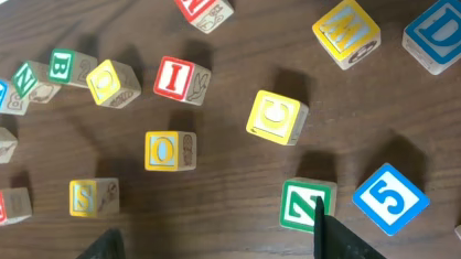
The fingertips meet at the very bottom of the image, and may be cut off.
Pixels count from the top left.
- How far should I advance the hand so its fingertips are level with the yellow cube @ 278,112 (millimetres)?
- approximately 145 mm
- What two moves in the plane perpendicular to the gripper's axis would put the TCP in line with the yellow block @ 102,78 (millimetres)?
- 94 mm to the left / 22 mm down
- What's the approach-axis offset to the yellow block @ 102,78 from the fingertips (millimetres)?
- approximately 219 mm
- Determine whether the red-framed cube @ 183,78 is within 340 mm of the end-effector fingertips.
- yes
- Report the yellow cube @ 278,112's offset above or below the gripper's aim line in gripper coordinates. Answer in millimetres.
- 21 mm down
